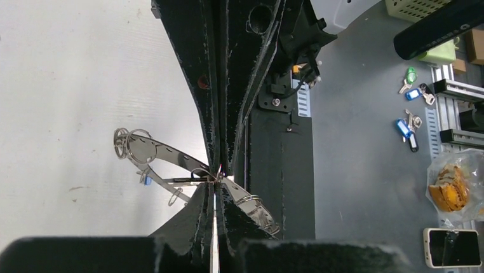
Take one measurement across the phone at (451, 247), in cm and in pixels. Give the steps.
Physical size ≈ 7.7 cm
Endpoints: (451, 230), (453, 267)
Size in pixels = √((453 - 451)² + (267 - 230)²) = 37 px
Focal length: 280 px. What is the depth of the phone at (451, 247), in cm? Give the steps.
Depth = focal length · physical size / size in pixels = 280 · 7.7 / 37 = 58.3 cm
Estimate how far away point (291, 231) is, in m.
0.472
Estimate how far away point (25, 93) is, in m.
0.371
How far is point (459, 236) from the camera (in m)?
0.594
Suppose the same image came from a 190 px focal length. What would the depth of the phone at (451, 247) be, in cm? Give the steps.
Depth = focal length · physical size / size in pixels = 190 · 7.7 / 37 = 39.5 cm
